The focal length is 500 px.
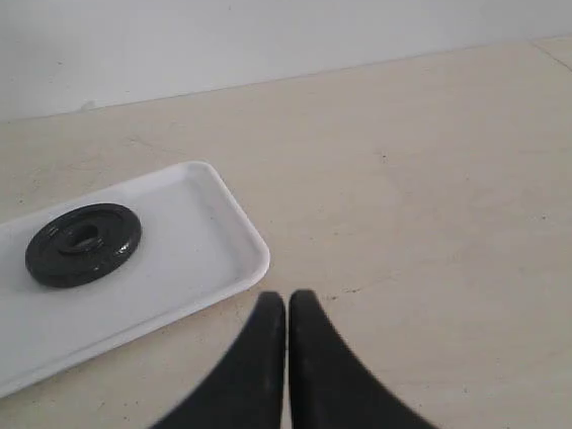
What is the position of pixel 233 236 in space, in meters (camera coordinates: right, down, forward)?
(-0.044, 0.018, 0.418)

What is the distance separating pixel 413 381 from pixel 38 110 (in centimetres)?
58.3

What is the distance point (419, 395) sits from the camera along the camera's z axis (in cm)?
29.0

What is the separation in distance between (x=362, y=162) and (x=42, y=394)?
32.2 centimetres

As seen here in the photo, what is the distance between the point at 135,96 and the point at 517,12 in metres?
0.504

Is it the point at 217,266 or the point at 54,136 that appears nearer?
the point at 217,266

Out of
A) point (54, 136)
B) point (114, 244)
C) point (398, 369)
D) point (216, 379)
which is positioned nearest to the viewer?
point (216, 379)

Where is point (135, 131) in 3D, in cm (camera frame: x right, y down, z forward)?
(-18.1, -10.0, 59.8)

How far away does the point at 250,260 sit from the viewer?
39.1cm

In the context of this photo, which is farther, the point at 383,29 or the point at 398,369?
the point at 383,29

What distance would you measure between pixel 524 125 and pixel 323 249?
0.258 metres

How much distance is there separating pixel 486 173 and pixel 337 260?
0.167 metres

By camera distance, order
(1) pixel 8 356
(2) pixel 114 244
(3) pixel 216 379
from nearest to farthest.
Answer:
1. (3) pixel 216 379
2. (1) pixel 8 356
3. (2) pixel 114 244

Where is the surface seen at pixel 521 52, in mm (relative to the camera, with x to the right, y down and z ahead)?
(302, -208, 633)

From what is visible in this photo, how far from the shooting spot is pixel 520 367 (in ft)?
0.965

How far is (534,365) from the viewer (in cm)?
29.4

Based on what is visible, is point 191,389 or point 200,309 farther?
point 200,309

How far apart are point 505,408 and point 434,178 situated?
0.216 metres

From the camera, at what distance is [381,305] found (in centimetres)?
34.2

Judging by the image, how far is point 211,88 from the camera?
0.655 meters

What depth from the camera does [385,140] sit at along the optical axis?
50.7cm

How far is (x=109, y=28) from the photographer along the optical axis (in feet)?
1.950

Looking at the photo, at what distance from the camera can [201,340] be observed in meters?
0.341
